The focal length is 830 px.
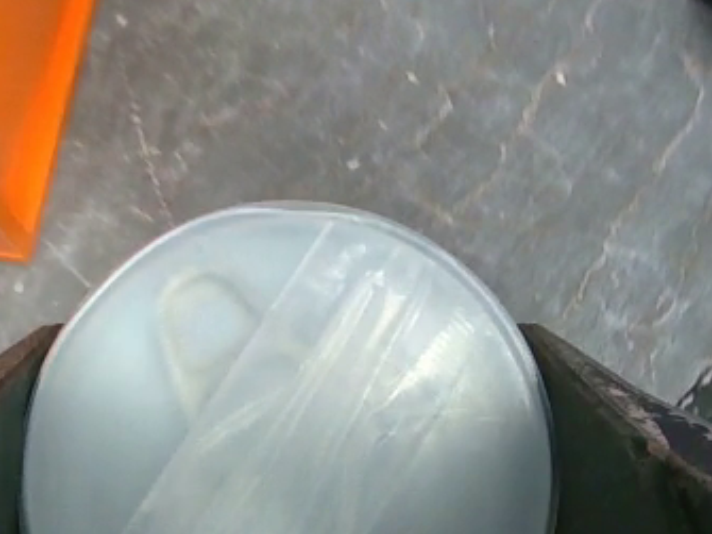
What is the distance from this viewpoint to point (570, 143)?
1.414 feet

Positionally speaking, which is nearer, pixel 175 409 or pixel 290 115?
pixel 175 409

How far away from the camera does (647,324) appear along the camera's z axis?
40.6cm

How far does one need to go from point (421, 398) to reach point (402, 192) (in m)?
0.302

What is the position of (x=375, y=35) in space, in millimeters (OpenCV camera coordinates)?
(10, -123, 439)

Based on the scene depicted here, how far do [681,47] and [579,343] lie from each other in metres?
0.180

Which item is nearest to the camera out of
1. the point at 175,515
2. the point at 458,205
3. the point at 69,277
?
the point at 175,515

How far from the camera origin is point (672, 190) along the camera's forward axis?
0.429m

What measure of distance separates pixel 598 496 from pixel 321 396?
0.037 metres

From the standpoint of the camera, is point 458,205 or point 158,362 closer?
point 158,362

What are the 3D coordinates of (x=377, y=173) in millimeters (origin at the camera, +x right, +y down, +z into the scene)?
(10, -47, 415)

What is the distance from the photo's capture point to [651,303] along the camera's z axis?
1.342 feet

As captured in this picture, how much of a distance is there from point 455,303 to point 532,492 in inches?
1.09

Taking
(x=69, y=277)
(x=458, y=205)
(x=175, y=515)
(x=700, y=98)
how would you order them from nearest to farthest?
(x=175, y=515), (x=69, y=277), (x=458, y=205), (x=700, y=98)

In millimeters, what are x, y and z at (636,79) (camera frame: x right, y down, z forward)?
(149, -100, 447)

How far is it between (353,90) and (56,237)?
0.166m

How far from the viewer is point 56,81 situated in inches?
15.50

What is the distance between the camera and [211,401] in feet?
0.373

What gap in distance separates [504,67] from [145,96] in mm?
189

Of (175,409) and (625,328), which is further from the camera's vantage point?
(625,328)

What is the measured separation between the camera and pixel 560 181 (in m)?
0.424

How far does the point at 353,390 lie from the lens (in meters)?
0.116

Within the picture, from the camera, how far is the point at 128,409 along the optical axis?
0.370ft
